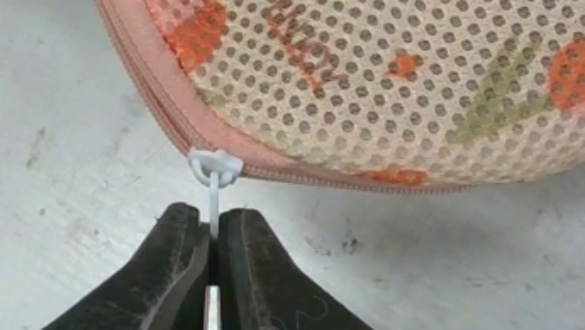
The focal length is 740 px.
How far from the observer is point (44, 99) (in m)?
0.24

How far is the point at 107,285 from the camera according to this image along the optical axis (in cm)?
9.9

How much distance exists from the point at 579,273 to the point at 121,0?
0.13 meters

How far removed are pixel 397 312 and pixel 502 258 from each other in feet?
0.10

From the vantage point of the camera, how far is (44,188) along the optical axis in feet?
0.77

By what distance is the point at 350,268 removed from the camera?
0.21 meters

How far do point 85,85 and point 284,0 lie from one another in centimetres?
11.9

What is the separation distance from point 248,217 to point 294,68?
2.8 centimetres

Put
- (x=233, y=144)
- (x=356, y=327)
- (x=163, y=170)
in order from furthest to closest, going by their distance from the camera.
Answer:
(x=163, y=170), (x=233, y=144), (x=356, y=327)

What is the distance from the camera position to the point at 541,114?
127 mm

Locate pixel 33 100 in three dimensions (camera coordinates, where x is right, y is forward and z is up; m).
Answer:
(-0.088, 0.240, 0.022)

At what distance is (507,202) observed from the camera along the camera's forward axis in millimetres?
198

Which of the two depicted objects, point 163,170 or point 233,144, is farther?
point 163,170

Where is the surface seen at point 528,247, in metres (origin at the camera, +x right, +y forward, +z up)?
(0.060, 0.196, -0.021)

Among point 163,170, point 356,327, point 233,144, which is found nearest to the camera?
point 356,327

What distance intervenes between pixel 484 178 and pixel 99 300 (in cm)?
7.3

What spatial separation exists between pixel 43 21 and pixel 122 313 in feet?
0.60

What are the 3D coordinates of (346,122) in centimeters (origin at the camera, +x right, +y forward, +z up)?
(0.9, 13.1, 0.8)

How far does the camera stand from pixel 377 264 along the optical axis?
0.672ft

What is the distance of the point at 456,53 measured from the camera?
129 millimetres

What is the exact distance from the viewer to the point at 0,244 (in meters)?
0.24
